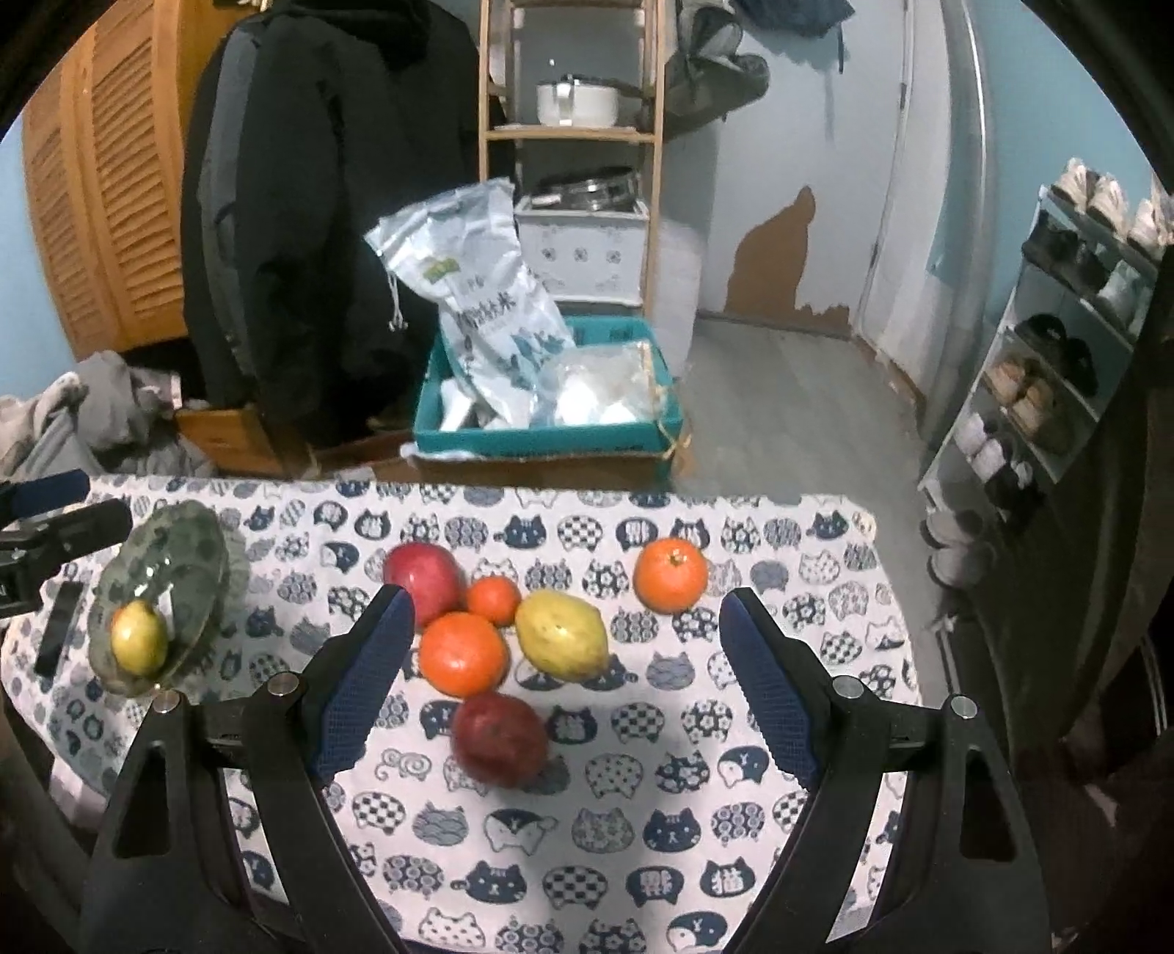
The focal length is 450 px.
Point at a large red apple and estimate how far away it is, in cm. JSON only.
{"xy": [425, 571], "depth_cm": 32.8}
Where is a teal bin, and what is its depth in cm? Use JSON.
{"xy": [593, 329], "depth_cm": 74.5}
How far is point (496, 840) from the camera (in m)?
0.234
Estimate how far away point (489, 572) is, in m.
0.402
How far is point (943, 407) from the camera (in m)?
1.015
